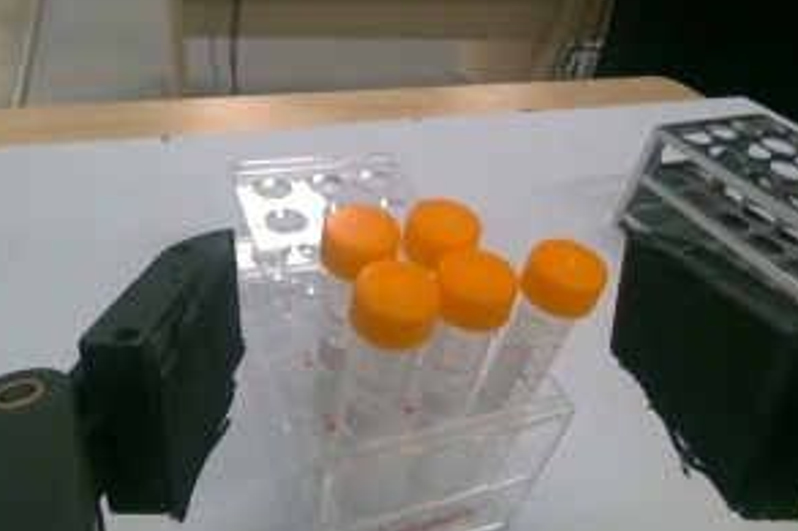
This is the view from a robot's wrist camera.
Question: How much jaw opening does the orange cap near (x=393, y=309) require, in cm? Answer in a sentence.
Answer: From the image, the width of the orange cap near (x=393, y=309) is estimated at 2.0 cm.

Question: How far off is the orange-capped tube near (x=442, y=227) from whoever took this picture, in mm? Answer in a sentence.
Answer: Along the camera's viewing axis, the orange-capped tube near (x=442, y=227) is 161 mm out.

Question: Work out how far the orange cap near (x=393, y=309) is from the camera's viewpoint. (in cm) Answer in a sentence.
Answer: The orange cap near (x=393, y=309) has a depth from the camera of 13.5 cm.

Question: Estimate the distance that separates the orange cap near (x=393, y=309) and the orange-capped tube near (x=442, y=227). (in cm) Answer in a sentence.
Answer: distance from the orange cap near (x=393, y=309) to the orange-capped tube near (x=442, y=227) is roughly 3.6 cm

